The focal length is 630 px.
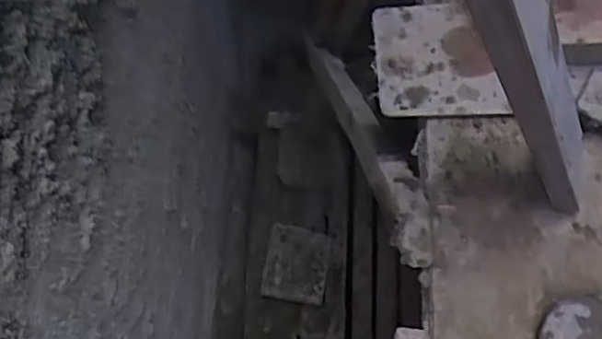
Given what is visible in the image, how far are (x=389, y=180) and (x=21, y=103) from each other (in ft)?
1.302

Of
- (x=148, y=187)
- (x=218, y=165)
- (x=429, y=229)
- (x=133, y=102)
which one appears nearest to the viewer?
(x=429, y=229)

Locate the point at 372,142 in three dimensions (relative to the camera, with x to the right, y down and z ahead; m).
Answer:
(0.093, -0.036, 0.832)

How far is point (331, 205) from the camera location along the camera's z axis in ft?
6.657

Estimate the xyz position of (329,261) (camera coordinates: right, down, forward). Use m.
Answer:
(0.089, 0.280, 1.940)

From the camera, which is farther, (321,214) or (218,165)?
(321,214)

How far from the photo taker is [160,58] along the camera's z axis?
1117 millimetres

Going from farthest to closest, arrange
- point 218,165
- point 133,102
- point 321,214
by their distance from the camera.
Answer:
1. point 321,214
2. point 218,165
3. point 133,102

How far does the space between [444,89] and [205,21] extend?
897 millimetres

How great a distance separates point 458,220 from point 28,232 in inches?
17.51

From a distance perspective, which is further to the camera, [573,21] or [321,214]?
[321,214]

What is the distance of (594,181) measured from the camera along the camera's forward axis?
70.3cm

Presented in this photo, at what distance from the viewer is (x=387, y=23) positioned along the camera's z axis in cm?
71.7

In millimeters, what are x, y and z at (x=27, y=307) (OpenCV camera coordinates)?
(-286, 144, 663)

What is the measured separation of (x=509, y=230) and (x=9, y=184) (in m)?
0.504

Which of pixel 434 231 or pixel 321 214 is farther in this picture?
pixel 321 214

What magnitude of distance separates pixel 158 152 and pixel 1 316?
0.606 m

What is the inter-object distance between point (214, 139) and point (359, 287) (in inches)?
27.28

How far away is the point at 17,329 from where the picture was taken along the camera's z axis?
62.6 cm

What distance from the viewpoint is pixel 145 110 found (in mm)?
1063

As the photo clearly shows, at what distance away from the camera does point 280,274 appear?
1911 mm

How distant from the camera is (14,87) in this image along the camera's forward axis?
591mm

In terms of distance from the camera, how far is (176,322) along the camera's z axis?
1397mm
